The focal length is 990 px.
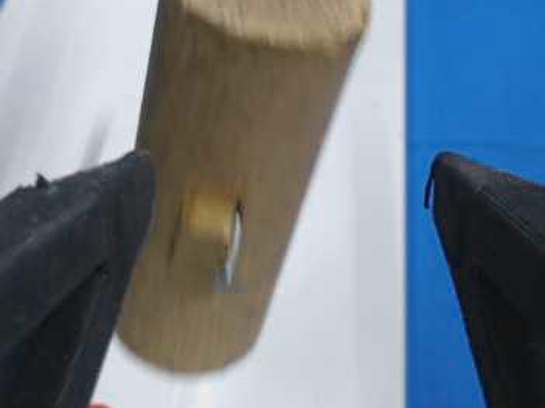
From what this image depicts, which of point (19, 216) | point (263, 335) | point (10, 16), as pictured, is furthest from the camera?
point (10, 16)

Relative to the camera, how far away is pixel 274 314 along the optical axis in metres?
0.410

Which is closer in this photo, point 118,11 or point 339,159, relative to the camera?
point 339,159

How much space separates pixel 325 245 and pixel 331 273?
0.050ft

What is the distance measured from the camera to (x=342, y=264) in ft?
1.401

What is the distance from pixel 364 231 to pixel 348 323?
50 mm

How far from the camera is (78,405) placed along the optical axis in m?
0.135

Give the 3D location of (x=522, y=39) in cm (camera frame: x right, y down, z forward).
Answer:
(13.6, -8.9, 53.1)

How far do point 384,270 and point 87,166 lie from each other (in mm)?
147

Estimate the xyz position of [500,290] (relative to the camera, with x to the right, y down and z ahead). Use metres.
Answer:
(0.032, 0.012, 0.137)

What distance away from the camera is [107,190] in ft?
0.461

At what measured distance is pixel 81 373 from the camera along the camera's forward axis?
13.6 centimetres

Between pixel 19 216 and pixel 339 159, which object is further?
pixel 339 159

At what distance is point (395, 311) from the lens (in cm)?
41.1

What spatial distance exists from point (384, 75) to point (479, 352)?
0.379m

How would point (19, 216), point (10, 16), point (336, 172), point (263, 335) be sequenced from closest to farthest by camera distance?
point (19, 216)
point (263, 335)
point (336, 172)
point (10, 16)

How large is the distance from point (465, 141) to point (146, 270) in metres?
0.300

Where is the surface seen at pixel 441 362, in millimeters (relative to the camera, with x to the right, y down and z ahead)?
(67, 63, 397)

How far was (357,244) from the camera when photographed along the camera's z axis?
43.4cm

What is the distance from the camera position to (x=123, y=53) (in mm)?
519

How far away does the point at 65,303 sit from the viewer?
14.0cm

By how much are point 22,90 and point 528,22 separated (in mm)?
275

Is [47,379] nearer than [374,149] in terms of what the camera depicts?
Yes
